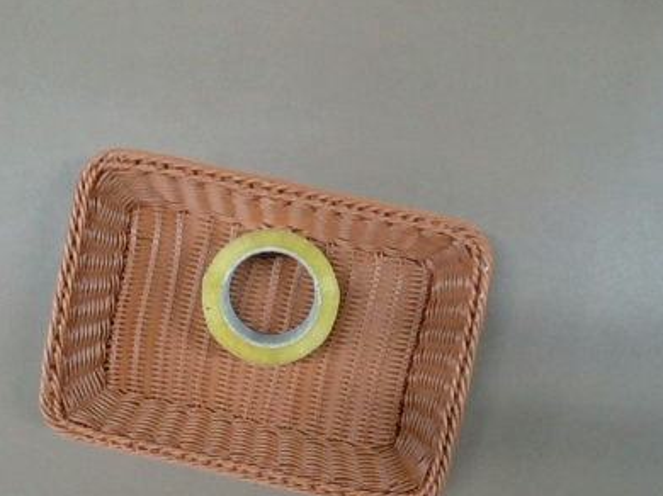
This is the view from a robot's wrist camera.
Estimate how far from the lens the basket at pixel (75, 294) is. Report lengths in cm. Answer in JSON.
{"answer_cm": 53.8}
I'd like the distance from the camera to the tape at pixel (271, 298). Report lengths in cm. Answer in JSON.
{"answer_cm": 59.3}
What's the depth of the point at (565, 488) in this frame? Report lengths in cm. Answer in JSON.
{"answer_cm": 60.0}
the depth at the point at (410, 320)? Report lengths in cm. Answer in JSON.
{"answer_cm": 59.6}
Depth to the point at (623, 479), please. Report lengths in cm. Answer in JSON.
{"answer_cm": 60.3}
